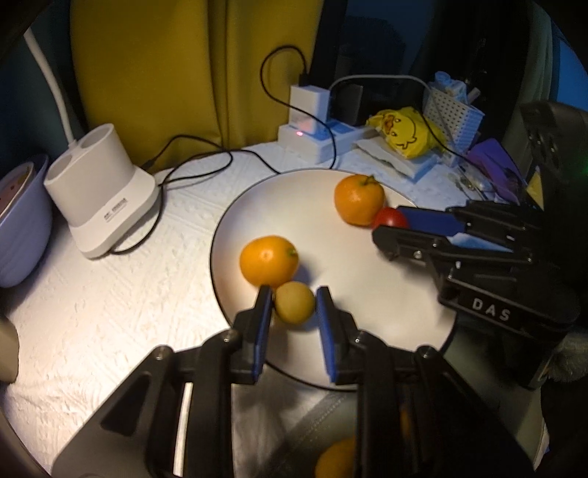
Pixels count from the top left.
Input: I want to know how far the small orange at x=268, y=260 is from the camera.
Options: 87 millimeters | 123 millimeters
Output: 123 millimeters
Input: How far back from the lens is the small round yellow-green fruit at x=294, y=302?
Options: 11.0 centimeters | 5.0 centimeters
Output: 11.0 centimeters
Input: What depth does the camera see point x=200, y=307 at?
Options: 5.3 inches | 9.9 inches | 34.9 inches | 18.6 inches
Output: 5.3 inches
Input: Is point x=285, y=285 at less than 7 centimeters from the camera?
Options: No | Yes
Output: No
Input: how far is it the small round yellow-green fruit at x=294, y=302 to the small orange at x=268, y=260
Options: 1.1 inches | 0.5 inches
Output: 1.1 inches
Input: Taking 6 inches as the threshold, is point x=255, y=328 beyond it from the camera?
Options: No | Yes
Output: No
